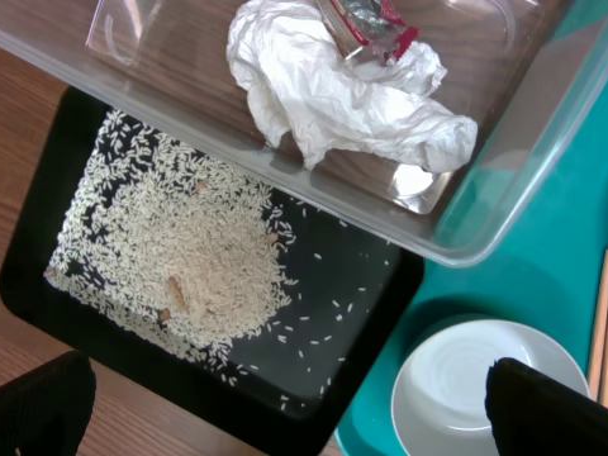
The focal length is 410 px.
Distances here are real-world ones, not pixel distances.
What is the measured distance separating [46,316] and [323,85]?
27.9cm

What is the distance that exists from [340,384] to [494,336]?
0.119 m

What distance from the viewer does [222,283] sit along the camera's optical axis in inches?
12.64

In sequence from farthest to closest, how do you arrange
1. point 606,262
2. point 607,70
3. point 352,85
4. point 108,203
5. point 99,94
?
point 108,203
point 606,262
point 352,85
point 99,94
point 607,70

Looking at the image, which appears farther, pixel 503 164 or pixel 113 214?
pixel 113 214

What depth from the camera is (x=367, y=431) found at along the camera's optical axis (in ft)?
1.076

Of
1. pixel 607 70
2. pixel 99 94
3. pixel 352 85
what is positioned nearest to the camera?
pixel 607 70

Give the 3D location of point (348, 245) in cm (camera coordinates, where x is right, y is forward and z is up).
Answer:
(3.3, 30.7, -1.3)

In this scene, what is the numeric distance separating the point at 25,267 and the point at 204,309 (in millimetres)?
145

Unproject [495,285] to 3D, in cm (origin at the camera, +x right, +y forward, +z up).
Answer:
(13.8, 29.7, -4.1)

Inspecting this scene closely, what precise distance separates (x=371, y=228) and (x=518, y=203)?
0.070 metres

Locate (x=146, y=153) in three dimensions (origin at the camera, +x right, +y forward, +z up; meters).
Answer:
(-0.121, 0.313, 0.057)

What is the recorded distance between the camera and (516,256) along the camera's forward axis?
0.292 metres

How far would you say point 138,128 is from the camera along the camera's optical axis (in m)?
0.311

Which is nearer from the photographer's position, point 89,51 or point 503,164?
point 503,164

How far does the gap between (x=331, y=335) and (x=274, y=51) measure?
20.6 centimetres

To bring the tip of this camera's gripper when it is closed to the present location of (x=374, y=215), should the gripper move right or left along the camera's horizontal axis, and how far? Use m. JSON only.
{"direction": "right", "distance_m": 0.043}

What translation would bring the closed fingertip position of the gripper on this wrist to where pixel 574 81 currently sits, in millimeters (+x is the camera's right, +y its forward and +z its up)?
(127, 95, 101)

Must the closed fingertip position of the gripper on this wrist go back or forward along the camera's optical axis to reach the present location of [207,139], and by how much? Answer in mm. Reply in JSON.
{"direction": "forward", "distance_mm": 132}

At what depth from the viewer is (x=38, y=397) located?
0.241 feet

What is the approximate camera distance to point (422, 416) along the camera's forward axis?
1.016ft

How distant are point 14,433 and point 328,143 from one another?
0.225m

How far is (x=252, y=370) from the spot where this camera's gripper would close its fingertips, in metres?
0.253

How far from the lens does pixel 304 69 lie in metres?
0.242

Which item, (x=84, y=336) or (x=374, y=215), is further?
(x=84, y=336)

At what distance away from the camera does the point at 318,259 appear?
311 mm

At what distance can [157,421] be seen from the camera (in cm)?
35.0
